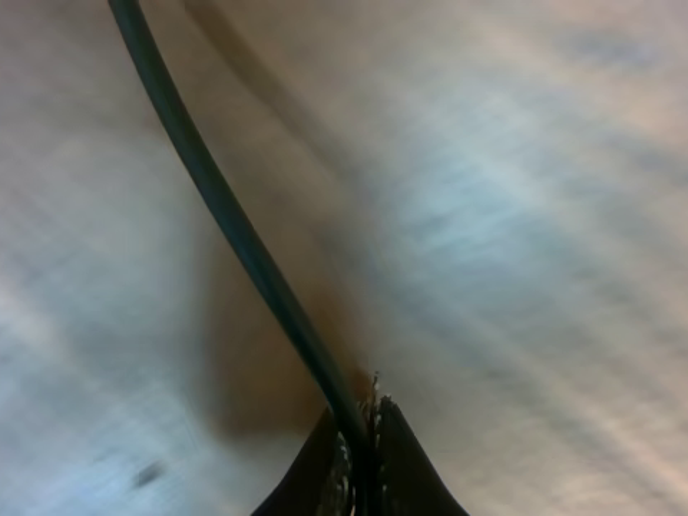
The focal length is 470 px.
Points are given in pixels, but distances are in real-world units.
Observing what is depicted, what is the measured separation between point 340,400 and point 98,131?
0.071 meters

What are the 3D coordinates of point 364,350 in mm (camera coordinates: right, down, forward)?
(5, 20, 101)

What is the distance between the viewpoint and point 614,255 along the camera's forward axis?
0.105 metres

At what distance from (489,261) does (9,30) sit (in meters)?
0.100

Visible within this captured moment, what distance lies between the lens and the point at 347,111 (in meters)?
0.092

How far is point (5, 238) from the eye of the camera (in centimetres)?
8.9

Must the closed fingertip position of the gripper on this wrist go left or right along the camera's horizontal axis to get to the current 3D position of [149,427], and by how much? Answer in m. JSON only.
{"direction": "left", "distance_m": 0.045}

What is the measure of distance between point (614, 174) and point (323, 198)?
0.215ft

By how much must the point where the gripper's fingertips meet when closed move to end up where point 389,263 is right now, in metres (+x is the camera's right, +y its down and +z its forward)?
(0.005, -0.033, 0.003)

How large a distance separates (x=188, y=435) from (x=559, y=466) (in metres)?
0.089

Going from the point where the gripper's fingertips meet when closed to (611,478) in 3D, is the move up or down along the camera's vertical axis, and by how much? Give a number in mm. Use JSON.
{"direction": "down", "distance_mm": 23}

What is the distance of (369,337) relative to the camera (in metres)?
0.101

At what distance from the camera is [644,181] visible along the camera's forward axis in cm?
10.2

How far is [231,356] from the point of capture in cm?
9.8

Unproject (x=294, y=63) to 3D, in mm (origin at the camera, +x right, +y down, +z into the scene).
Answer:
(-9, -37, 89)

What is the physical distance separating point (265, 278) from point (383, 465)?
0.044m

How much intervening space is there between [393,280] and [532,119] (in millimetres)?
45

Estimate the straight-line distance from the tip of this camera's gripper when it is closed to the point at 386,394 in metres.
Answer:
0.011

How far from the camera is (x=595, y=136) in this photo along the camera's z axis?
99 mm

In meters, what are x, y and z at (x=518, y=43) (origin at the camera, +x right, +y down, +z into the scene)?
(0.036, -0.044, 0.094)

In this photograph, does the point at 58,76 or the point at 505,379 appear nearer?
the point at 58,76

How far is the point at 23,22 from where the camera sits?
0.273ft

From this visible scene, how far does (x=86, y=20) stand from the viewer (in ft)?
0.276

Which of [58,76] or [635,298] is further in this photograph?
[635,298]
